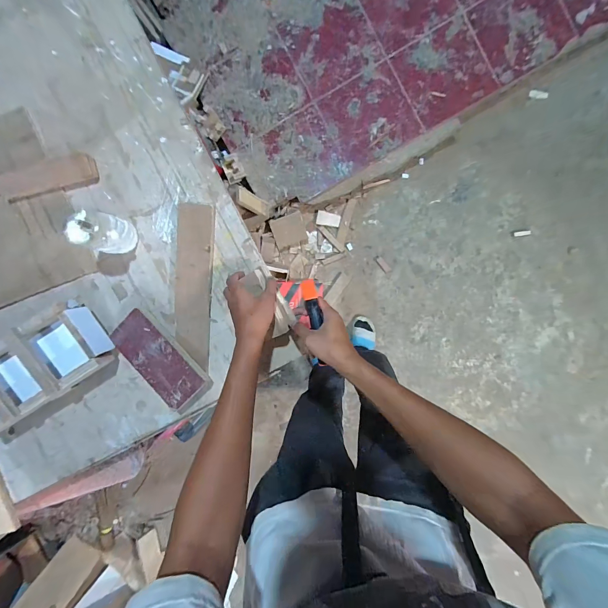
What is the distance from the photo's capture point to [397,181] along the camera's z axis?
3.882 feet

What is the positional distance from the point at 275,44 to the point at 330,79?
8.99 inches

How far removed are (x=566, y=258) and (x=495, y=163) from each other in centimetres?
48.2

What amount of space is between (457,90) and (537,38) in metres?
0.294

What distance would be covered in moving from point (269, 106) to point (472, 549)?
1.306 m

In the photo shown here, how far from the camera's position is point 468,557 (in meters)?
0.416

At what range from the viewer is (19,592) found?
3.904 ft

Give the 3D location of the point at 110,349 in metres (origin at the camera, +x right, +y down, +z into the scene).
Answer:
(-0.365, 0.085, 0.558)

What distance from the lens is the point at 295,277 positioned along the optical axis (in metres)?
1.247

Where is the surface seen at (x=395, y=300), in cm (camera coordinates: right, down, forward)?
(39.1, -1.4, 126.3)

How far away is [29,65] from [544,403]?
6.218 ft

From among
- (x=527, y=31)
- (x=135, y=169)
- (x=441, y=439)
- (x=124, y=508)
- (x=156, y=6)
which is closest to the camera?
(x=441, y=439)

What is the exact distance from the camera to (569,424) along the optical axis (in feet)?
4.163

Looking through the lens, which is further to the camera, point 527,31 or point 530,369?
point 530,369

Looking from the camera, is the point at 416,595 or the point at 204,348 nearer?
the point at 416,595

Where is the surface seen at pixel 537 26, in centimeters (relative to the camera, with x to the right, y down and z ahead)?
(78.6, -93.6, 99.6)

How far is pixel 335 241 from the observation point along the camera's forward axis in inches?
48.35

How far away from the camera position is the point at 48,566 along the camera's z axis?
124.6cm

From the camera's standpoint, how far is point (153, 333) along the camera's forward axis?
1.794ft

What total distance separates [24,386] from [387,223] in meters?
1.196

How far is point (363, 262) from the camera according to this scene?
49.02 inches

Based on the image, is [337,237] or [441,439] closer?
[441,439]

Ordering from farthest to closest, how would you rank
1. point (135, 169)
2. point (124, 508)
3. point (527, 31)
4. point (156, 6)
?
1. point (124, 508)
2. point (156, 6)
3. point (527, 31)
4. point (135, 169)
